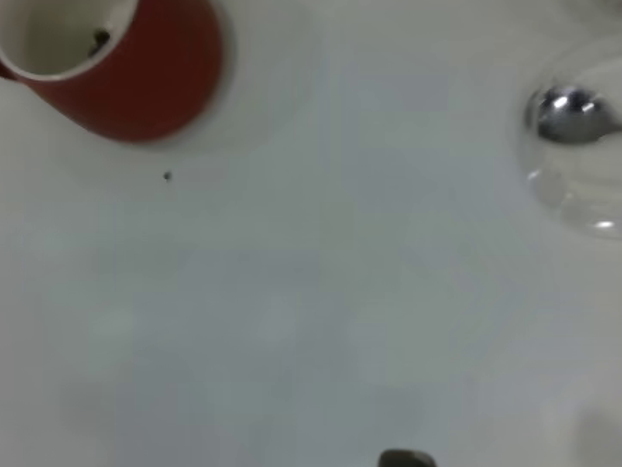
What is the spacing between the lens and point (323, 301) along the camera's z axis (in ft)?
1.360

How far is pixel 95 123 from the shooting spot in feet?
1.371

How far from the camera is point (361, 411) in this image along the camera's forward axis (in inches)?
15.60

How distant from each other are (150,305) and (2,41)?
0.147 metres

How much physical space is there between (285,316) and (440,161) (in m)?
0.105

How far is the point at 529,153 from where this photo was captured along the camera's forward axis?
0.401 meters

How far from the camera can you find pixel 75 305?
45.8cm

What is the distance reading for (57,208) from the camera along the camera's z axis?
0.476m

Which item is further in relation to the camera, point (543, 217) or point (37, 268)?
point (37, 268)

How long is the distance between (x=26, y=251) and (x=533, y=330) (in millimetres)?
276

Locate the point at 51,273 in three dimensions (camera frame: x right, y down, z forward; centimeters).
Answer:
(-14.3, 2.2, 46.8)

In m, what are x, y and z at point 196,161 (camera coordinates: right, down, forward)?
(-0.061, -0.038, 0.454)

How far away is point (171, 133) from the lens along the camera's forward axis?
0.462 m

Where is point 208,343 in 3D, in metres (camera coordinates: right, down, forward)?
(-0.052, 0.056, 0.428)

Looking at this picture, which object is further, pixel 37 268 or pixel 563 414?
pixel 37 268

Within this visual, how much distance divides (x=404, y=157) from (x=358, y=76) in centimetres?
5.0

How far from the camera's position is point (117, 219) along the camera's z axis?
18.17 inches

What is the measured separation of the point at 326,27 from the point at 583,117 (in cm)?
13.6

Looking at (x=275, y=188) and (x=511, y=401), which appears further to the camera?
(x=275, y=188)

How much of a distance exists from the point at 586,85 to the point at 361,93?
0.104m

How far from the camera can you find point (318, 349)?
0.410 metres
